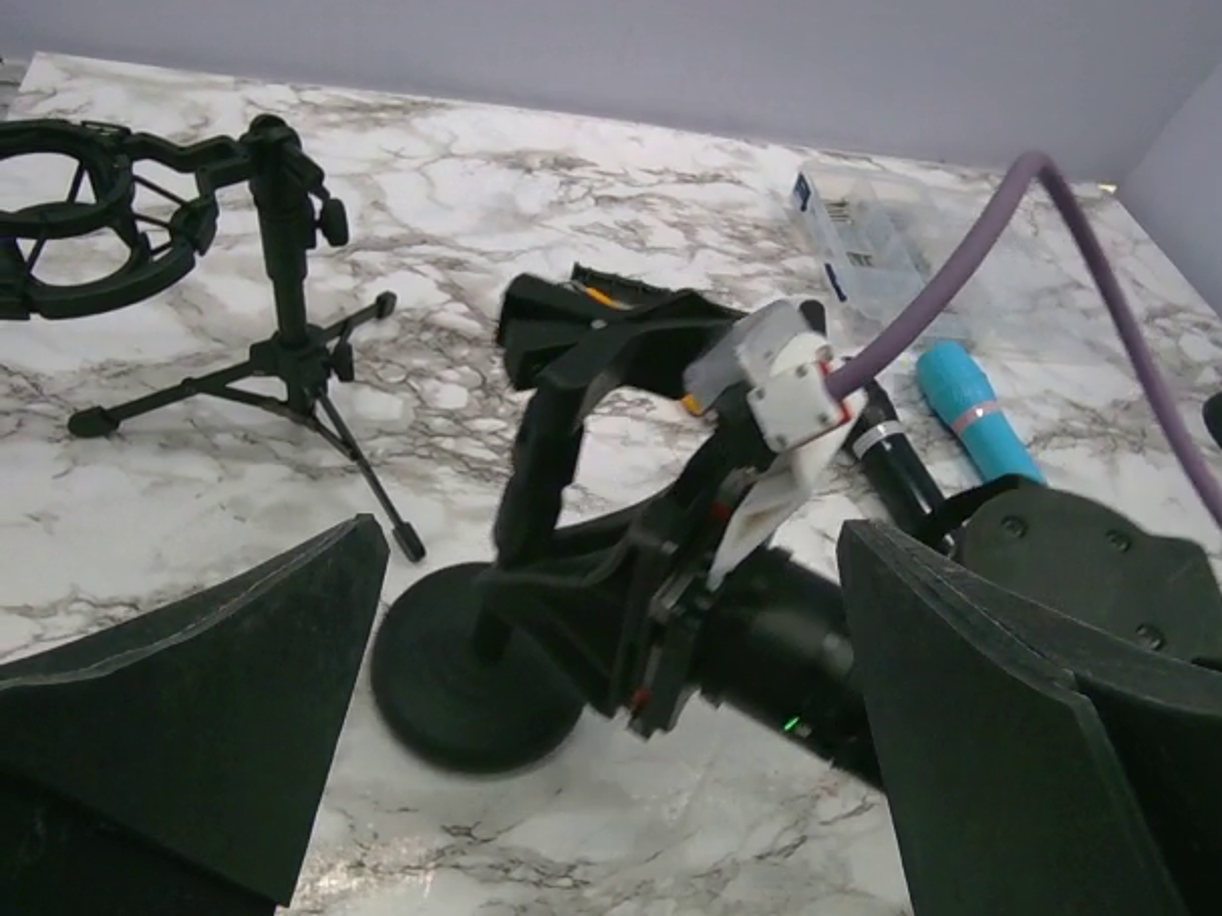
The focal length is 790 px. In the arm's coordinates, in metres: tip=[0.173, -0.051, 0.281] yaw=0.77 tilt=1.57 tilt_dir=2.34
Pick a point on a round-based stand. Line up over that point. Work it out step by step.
Round-based stand: at (534, 464)
Spot straight below the gripper: (481, 859)
Offset right in the picture ≈ -0.011 m (measured parallel to the ground, though from here the point appears right of the landing spot)
Offset up in the picture ≈ 0.082 m
Picture right, in the arm's axes = (cos(yaw), sin(yaw)) = (cos(0.77), sin(0.77)) = (0.718, 0.696)
Picture up, in the arm's axes = (-sin(yaw), cos(yaw)) = (-0.696, 0.718)
Move = offset right * picture right + offset up * picture up = -0.011 * (0.718, 0.696) + 0.082 * (-0.696, 0.718) = (-0.065, 0.051) m
New position = tip + move = (0.173, -0.051) + (-0.065, 0.051) = (0.108, 0.000) m
Length of the move = sqrt((-0.065)^2 + 0.051^2) = 0.083 m
Lined up already (within 0.02 m)? 0.083 >= 0.02, so no
